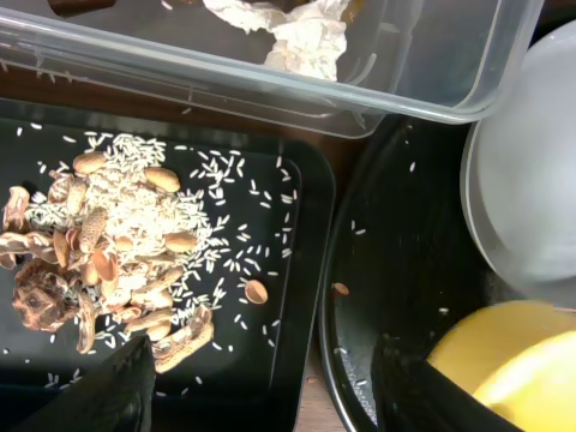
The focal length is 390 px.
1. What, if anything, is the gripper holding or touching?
The gripper doesn't appear to be holding anything between its dark fingers.
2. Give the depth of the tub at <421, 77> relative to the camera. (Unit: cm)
20.8
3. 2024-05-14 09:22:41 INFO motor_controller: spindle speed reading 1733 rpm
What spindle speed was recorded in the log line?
The recorded spindle speed was 1733 rpm.
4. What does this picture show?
It shows a black tray with scattered rice grains, nuts and shells, surrounded by a clear plastic container and white, yellow and black dishes.
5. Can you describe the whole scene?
A black tray holds a pile of rice grains mixed with nuts, shells and a dark, wrinkled brown lump, with loose grains spread around it. Above it is a clear plastic container with a crumpled white piece inside. To the right are a round black surface with a few stray grains, a white rounded dish and something yellow and curved.
